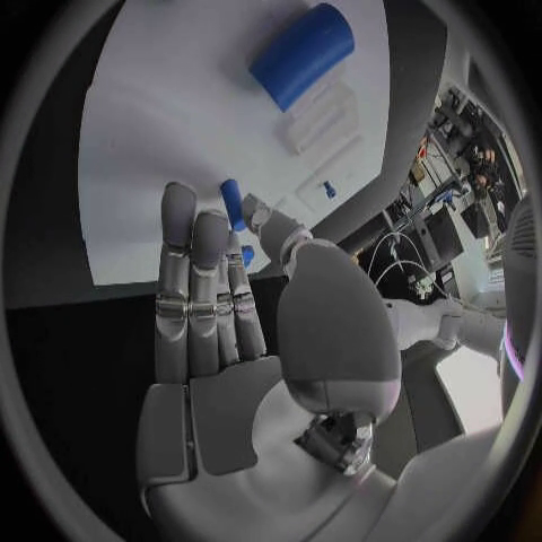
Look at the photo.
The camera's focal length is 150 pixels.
1. Which is further off, the small blue peg at [233, 202] or the spot at [337, 189]?
The spot at [337, 189]
2. What's the distance from my viewpoint to the spot at [203, 339], in cm? Roughly is fine.
Approx. 8 cm
3. what depth is the spot at [199, 112] at
(in cm) Roughly is fine.
Approx. 7 cm
4. How far into the scene is the spot at [307, 215], counting from the camera, in cm? Roughly is fine.
Approx. 28 cm
